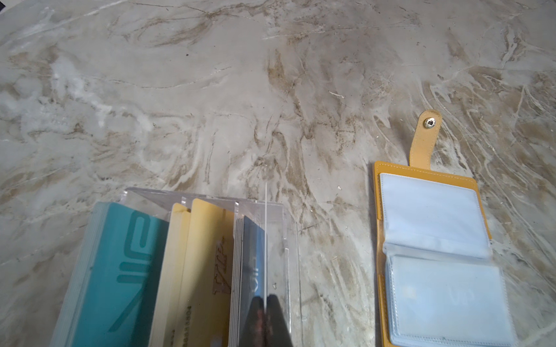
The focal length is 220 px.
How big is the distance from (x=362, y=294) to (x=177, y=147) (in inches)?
8.01

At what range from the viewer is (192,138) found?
217 millimetres

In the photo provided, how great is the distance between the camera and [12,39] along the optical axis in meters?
0.239

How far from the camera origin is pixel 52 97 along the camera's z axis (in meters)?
0.215

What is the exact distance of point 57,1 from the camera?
0.272 m

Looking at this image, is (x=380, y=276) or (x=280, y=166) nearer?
(x=380, y=276)

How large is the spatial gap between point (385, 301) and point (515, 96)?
0.308m

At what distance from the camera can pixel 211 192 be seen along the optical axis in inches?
7.77

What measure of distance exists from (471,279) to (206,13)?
390 millimetres

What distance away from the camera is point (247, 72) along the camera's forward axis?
0.264 m

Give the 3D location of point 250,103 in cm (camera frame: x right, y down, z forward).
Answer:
(-3.2, -7.1, 24.5)

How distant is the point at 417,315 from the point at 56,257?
0.279 metres

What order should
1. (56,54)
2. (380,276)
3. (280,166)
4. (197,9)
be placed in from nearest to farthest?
(380,276), (280,166), (56,54), (197,9)

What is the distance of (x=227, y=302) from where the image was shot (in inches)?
5.20

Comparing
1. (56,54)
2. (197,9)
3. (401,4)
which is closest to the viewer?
(56,54)

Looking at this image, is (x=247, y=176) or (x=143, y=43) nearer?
(x=247, y=176)

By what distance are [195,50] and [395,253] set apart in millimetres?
292

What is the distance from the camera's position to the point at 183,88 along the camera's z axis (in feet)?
0.792

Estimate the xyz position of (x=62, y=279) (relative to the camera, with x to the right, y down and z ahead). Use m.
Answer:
(-0.162, 0.074, 0.153)

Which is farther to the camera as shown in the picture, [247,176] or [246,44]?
[246,44]

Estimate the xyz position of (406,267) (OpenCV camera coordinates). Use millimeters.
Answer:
(102, 71, 182)

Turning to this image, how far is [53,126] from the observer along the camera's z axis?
0.202 m

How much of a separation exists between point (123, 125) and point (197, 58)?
0.369ft
